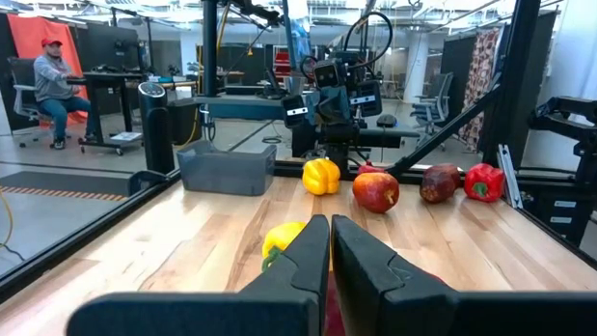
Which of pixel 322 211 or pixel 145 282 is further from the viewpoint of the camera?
pixel 322 211

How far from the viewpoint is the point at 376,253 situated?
7.5 cm

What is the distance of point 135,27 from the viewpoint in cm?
489.9

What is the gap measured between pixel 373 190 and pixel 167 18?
5.37m

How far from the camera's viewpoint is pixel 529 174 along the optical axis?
0.78 m

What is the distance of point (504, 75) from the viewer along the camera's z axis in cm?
65.6

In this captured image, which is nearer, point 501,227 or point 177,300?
point 177,300

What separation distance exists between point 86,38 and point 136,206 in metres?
4.78

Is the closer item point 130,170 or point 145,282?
point 145,282

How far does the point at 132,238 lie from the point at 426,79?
19.418 feet

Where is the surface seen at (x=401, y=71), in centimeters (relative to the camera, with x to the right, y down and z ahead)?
(186.1, -173.1, 562.8)

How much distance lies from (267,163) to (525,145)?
4.35 meters

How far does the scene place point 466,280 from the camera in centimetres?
39.8

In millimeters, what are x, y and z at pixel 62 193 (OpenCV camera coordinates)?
(-2060, 223, 2712)

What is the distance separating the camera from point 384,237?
500 mm

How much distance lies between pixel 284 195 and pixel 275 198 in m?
0.02

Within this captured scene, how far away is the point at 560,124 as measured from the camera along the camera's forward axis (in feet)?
2.30

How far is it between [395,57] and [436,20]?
0.84 meters

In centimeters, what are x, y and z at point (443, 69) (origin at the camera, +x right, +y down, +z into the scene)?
(254.8, -174.2, 547.5)

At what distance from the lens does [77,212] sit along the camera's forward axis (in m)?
2.40

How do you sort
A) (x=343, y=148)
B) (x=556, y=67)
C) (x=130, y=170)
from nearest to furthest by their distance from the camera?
(x=343, y=148) < (x=130, y=170) < (x=556, y=67)

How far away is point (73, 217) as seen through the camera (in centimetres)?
230.9

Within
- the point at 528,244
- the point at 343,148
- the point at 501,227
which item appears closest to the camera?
the point at 528,244
